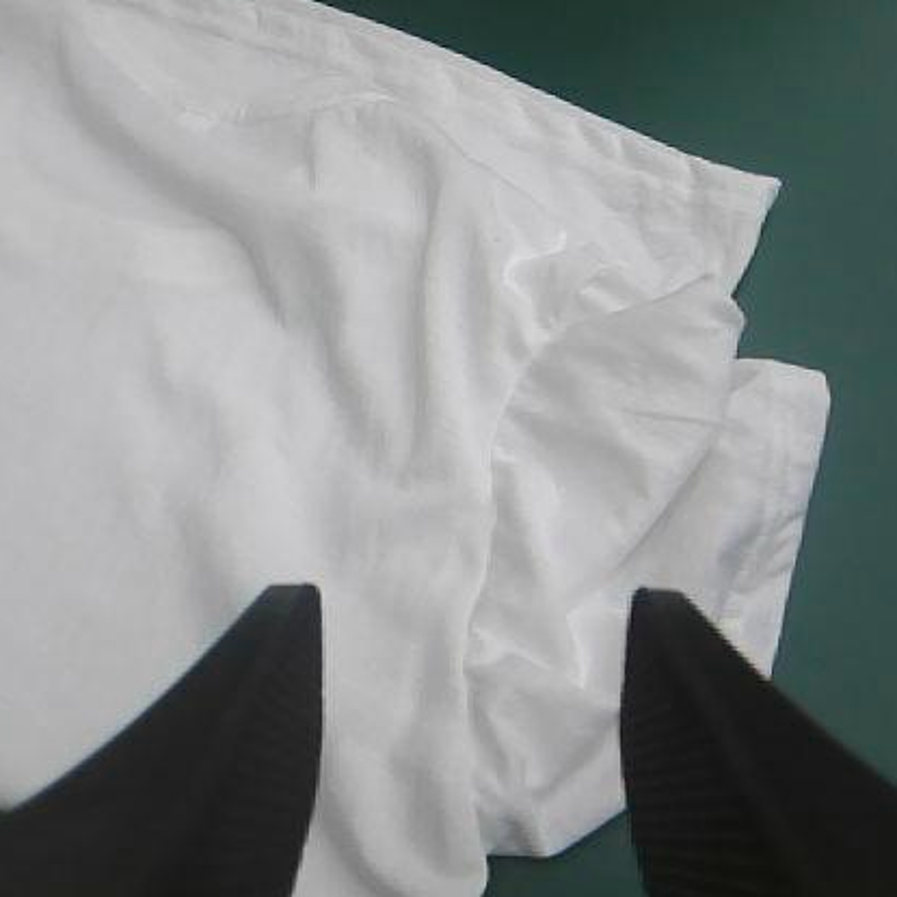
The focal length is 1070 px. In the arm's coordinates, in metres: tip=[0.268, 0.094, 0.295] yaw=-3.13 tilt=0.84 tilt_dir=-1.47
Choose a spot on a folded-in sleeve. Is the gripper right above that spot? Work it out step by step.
Folded-in sleeve: pixel (658, 433)
Spot straight below the gripper: (523, 828)
Error right in the picture ≈ 0.044 m
Error up in the picture ≈ 0.113 m
Picture right, in the arm's axes = (cos(yaw), sin(yaw)) = (cos(-3.13), sin(-3.13)) = (-1.000, -0.012)
Picture up, in the arm's axes = (-sin(yaw), cos(yaw)) = (0.012, -1.000)
Move = error right × picture right + error up × picture up = 0.044 × (-1.000, -0.012) + 0.113 × (0.012, -1.000) = (-0.043, -0.114) m
Goal = tip + move = (0.268, 0.094) + (-0.043, -0.114) = (0.225, -0.020) m
Distance to move = √((-0.043)² + (-0.114)²) = 0.122 m
Lined up (within 0.02 m)? 0.122 ≥ 0.02, so no
